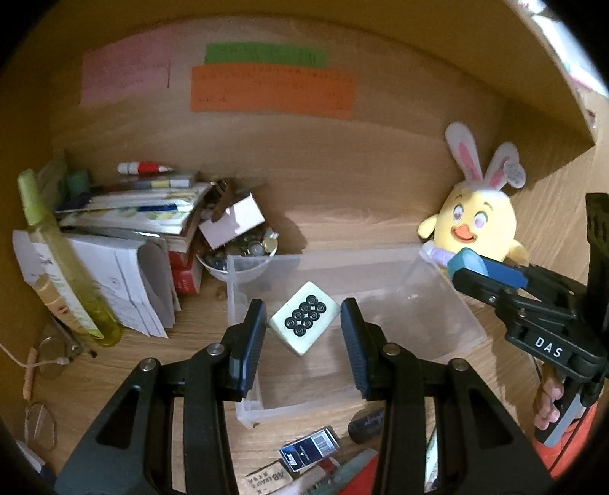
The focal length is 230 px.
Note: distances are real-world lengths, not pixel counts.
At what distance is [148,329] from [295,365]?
0.17 meters

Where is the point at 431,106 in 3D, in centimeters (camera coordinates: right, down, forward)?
(19.6, -21.4, 27.3)

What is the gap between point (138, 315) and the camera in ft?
0.64

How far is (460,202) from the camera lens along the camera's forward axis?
315mm

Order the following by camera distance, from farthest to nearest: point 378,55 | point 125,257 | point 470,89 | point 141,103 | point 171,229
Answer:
point 470,89 → point 378,55 → point 141,103 → point 171,229 → point 125,257

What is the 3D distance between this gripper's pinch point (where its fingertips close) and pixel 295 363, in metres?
0.14

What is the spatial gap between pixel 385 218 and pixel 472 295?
26.8cm

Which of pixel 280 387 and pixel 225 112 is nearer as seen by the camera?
pixel 280 387

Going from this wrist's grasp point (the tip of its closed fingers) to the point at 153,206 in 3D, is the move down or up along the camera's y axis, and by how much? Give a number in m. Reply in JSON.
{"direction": "up", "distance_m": 0.073}

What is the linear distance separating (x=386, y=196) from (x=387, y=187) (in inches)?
0.66

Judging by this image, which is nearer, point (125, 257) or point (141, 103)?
point (125, 257)

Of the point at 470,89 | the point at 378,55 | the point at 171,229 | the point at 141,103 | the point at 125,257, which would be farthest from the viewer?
the point at 470,89

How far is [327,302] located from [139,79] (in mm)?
327

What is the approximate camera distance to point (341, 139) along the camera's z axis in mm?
293

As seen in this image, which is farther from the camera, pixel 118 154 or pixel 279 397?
pixel 118 154

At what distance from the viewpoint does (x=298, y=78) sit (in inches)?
9.10

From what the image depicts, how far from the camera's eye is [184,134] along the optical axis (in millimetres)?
243

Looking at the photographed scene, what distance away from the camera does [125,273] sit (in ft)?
0.53

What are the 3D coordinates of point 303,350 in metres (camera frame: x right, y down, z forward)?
(0.000, 0.055, 0.116)

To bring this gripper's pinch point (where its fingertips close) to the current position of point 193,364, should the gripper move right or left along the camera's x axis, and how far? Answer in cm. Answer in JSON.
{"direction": "left", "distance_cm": 3.8}

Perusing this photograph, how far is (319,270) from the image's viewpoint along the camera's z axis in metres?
0.28

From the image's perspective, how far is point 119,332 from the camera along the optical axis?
0.21 m

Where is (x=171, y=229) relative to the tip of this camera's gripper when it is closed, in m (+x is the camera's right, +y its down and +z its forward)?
(-0.114, -0.049, 0.048)

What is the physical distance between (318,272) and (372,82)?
0.856 feet

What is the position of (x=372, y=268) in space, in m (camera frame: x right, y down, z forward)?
(0.090, 0.029, 0.299)

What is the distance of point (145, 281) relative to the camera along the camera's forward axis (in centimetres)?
17.3

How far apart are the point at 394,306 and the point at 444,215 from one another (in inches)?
7.23
